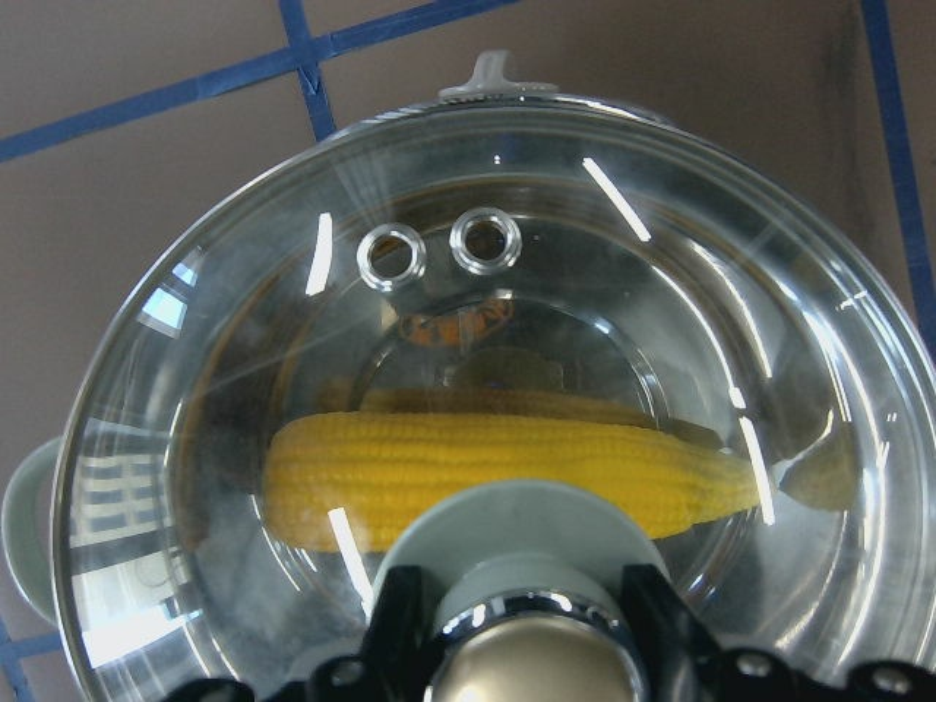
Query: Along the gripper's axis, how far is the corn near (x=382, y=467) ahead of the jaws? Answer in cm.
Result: 7.0 centimeters.
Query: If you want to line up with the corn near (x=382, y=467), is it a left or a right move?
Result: Left.
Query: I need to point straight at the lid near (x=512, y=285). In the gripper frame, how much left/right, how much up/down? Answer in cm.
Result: 0.2 centimeters to the right, then 7.4 centimeters up.
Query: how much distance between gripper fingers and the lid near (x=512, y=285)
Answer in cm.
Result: 11.1 centimeters.
